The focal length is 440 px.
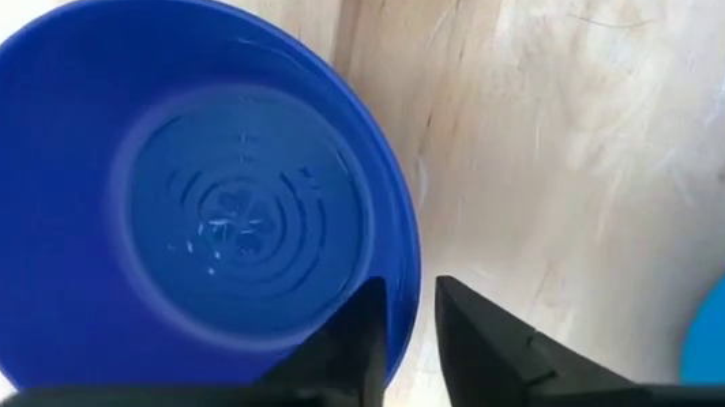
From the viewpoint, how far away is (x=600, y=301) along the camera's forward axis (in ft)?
0.455

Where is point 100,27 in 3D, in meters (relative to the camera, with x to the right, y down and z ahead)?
(-0.059, -0.039, 0.102)

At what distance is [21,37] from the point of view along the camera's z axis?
0.098 meters

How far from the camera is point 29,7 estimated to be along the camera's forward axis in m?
0.147

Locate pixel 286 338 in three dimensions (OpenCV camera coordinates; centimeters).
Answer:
(-2.6, 4.6, 15.0)

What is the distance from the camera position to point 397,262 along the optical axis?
125 mm

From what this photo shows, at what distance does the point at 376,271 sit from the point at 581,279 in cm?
6.6

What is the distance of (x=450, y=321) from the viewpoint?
3.47 inches

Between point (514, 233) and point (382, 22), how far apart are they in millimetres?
76

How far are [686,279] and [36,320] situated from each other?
19.5 cm

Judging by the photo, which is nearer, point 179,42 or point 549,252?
point 179,42

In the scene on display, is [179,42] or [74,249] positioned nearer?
[179,42]

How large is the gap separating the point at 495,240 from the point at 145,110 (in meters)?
0.116

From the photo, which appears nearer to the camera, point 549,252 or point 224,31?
point 224,31

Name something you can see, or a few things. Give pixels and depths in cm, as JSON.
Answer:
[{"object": "dark blue bowl", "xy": [179, 193], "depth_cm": 14.6}]

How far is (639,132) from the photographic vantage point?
0.421ft

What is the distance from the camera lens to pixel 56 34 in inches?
3.96

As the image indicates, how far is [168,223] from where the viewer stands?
148 millimetres
